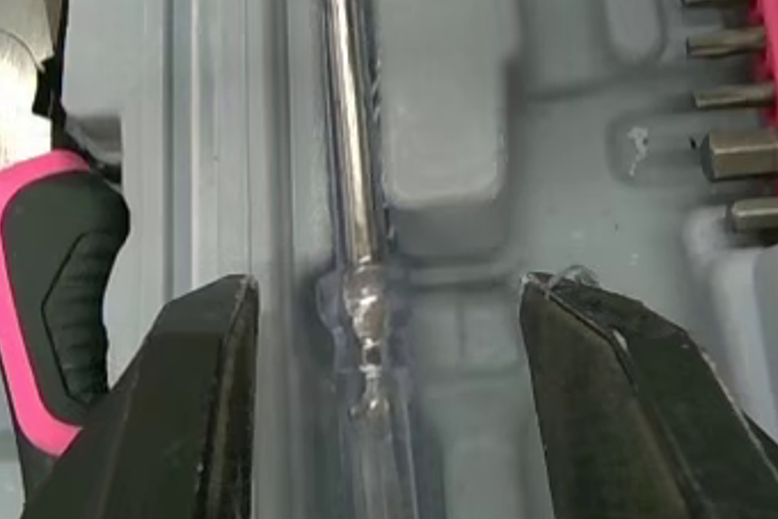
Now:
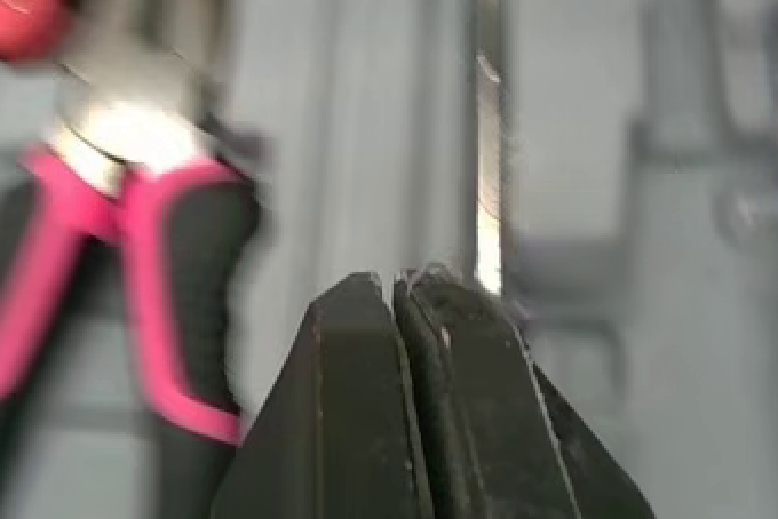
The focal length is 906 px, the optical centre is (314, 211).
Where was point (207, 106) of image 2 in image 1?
[47, 90]
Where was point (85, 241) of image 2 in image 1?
out of view
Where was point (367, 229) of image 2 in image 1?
[231, 214]
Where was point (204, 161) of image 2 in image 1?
[53, 153]
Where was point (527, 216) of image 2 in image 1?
[398, 175]
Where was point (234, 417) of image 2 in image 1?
hidden
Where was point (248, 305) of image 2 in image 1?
[113, 307]
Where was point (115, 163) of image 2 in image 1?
out of view
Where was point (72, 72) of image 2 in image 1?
out of view
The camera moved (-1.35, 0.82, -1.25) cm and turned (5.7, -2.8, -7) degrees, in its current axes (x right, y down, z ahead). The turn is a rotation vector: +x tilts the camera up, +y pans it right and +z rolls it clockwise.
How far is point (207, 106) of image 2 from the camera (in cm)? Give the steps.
Same point in image 1: (47, 90)
Lens distortion: small
With the camera's turn undone = (47, 90) rotated by (-5.7, 2.8, 7) degrees = (108, 153)
Disparity in x = 108 - 207 = -99 px
Pixels from centre = 108 - 314 = -206 px
Depth = (focal length × move right - pixels from centre × move ahead) / disparity = (906 × (-1.35) - (-206) × (-1.25)) / (-99) = (-1223.1 - 257.5) / (-99) = -1480.6 / (-99) = 15.0 cm
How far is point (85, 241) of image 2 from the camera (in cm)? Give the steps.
Same point in image 1: out of view, so can't triangulate
Depth by eye ≈ 14.3 cm
